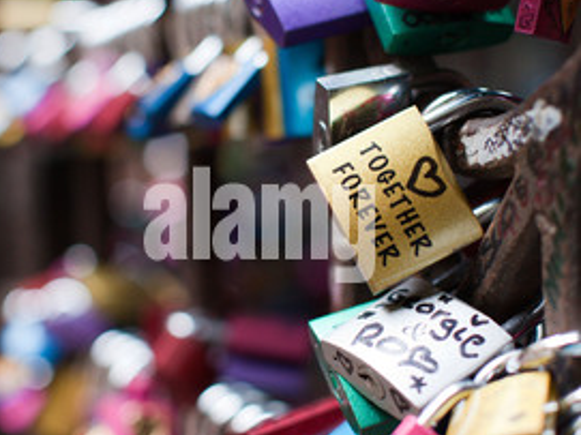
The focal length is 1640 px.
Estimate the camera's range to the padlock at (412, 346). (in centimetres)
39.0
